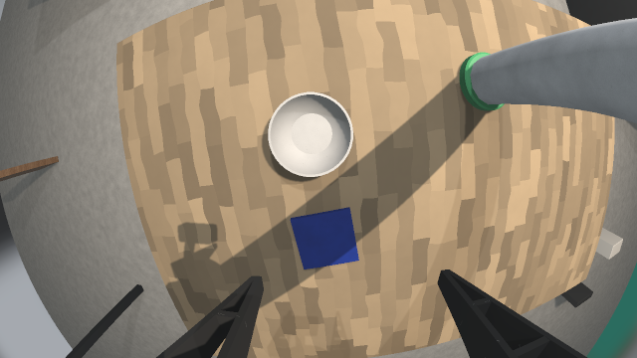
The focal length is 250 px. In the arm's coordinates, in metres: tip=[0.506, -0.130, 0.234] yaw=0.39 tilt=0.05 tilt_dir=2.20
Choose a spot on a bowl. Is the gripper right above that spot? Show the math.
Bowl: at (311, 134)
Spot straight below the gripper: (335, 166)
Gap right in the image ≈ -0.031 m
Gap up in the image ≈ 0.038 m
Image right, in the arm's axes = (cos(yaw), sin(yaw)) = (cos(0.39), sin(0.39)) = (0.925, 0.380)
Image up, in the arm's axes = (-sin(yaw), cos(yaw)) = (-0.380, 0.925)
Move = gap right × image right + gap up × image up = -0.031 × (0.925, 0.380) + 0.038 × (-0.380, 0.925) = (-0.043, 0.023) m
New position = tip + move = (0.506, -0.130) + (-0.043, 0.023) = (0.463, -0.107) m
Distance to move = √((-0.043)² + 0.023²) = 0.049 m
Lined up (within 0.02 m)? 0.049 ≥ 0.02, so no
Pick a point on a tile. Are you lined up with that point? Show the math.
Tile: at (325, 238)
Spot straight below the gripper: (335, 166)
Gap right in the image ≈ -0.011 m
Gap up in the image ≈ -0.112 m
Image right, in the arm's axes = (cos(yaw), sin(yaw)) = (cos(0.39), sin(0.39)) = (0.925, 0.380)
Image up, in the arm's axes = (-sin(yaw), cos(yaw)) = (-0.380, 0.925)
Move = gap right × image right + gap up × image up = -0.011 × (0.925, 0.380) + (-0.112) × (-0.380, 0.925) = (0.032, -0.108) m
New position = tip + move = (0.506, -0.130) + (0.032, -0.108) = (0.538, -0.238) m
Distance to move = √(0.032² + (-0.108)²) = 0.113 m
Lined up (within 0.02 m)? 0.113 ≥ 0.02, so no
